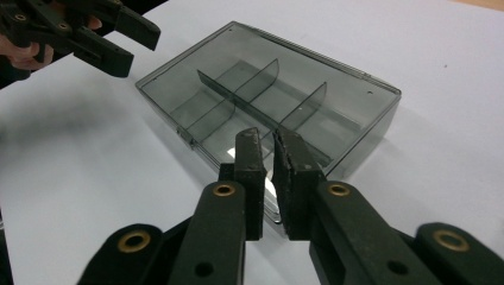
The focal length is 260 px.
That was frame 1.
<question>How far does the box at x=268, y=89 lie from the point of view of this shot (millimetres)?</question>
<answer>Roughly 267 mm.</answer>
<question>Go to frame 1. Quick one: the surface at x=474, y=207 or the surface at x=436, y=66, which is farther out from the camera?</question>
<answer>It's the surface at x=436, y=66.</answer>
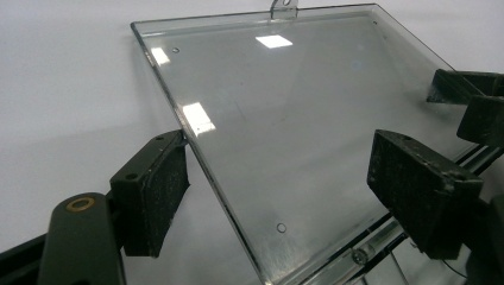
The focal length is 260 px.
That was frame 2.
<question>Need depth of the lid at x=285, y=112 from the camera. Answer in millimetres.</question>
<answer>132 mm or so.</answer>
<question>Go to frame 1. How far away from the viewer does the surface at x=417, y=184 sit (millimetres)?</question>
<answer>About 182 mm.</answer>
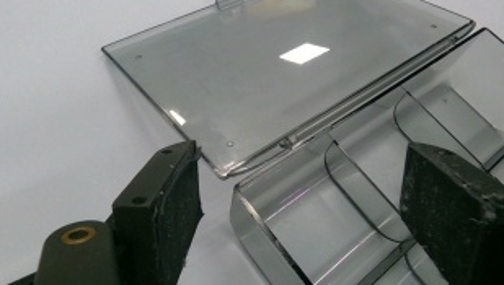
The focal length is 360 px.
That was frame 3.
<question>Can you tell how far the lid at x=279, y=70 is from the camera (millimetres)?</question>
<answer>Close to 226 mm.</answer>
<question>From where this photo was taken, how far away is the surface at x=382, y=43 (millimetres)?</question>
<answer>The depth is 250 mm.</answer>
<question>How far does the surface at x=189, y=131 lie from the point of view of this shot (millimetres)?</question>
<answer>About 194 mm.</answer>
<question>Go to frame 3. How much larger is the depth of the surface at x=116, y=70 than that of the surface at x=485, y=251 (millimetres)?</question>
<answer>Approximately 141 mm.</answer>
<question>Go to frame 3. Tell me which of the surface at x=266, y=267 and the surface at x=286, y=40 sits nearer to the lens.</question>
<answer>It's the surface at x=266, y=267.</answer>
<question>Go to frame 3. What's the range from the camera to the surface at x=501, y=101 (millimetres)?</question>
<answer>Maybe 213 mm.</answer>
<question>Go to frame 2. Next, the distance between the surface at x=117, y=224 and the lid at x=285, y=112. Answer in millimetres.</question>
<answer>That's roughly 93 mm.</answer>
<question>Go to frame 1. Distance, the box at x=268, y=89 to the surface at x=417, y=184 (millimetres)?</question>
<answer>The distance is about 157 mm.</answer>
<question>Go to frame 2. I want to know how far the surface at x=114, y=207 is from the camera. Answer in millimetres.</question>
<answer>Maybe 63 mm.</answer>
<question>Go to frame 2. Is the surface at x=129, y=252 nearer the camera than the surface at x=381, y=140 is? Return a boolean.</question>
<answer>True</answer>
